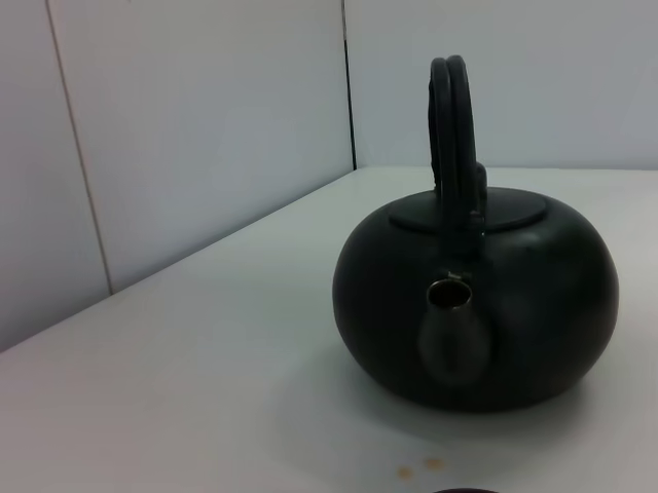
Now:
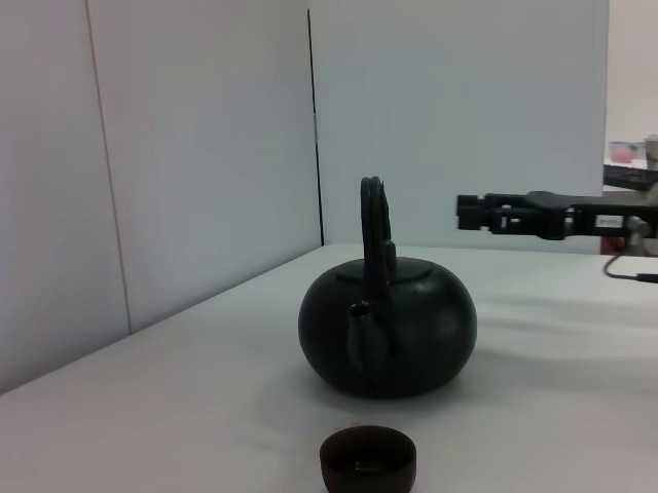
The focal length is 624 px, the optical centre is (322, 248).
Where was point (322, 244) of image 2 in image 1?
[354, 168]
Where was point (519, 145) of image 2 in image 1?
[613, 31]
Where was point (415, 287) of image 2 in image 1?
[526, 239]
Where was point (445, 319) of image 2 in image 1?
[577, 292]
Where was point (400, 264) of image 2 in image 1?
[493, 200]
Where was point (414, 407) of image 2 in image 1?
[521, 427]
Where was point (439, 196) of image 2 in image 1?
[502, 104]
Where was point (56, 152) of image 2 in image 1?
out of view
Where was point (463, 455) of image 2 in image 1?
out of view
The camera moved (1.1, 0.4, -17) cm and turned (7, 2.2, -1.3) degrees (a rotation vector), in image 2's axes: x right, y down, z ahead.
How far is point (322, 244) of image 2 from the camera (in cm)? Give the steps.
In image 1: (354, 168)
Lens distortion: small
Without the rotation = (354, 168) rotated by (-7, -2.2, 1.3) degrees = (331, 245)
Shift in x = 331 - 322 = 9 px, too small to triangulate
Estimated depth ~ 101.8 cm
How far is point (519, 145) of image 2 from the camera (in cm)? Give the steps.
In image 1: (613, 31)
Lens distortion: small
Without the rotation = (613, 31) rotated by (-7, -2.2, 1.3) degrees = (579, 122)
Shift in x = 579 - 519 = 60 px
Pixels from centre = 579 - 322 = 257 px
Depth = (focal length * move right - pixels from centre * move ahead) / shift = (624 * 1.1 - 257 * (-17)) / 60 = (686.4 - (-4369)) / 60 = 5055.4 / 60 = 84.3 cm
